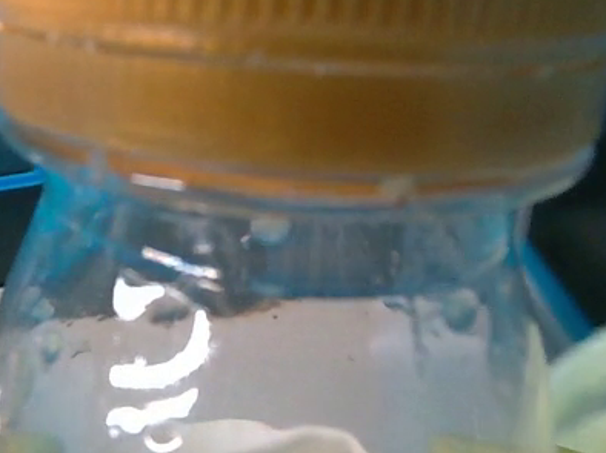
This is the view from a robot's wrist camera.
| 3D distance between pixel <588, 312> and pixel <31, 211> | 64 cm |
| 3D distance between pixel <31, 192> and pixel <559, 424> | 62 cm |
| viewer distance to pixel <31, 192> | 69 cm |
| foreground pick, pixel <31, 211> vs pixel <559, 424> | Pixel <559, 424> |
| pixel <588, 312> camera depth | 67 cm |
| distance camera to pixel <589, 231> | 64 cm |
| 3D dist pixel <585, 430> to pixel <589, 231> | 42 cm |
